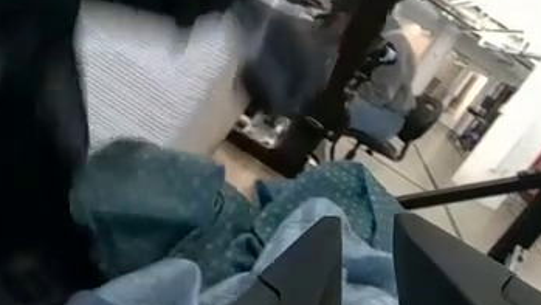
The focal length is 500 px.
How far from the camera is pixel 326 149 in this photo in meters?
0.790

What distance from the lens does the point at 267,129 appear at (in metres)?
0.809

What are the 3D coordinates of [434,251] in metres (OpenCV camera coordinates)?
(0.027, 0.017, 0.082)

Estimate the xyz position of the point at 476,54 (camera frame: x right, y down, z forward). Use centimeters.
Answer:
(183.2, -86.7, 430.2)

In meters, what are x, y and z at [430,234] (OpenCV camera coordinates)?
(0.029, 0.015, 0.090)

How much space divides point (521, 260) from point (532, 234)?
0.148 feet

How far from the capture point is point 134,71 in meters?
0.420

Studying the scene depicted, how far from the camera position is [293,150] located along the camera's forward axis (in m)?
0.783

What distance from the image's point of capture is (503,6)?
4.190 meters

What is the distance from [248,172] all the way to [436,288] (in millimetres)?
658

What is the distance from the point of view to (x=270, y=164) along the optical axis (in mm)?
794

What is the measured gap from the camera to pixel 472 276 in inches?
2.81

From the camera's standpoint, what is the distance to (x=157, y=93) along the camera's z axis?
1.381ft

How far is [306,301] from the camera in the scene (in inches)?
2.62
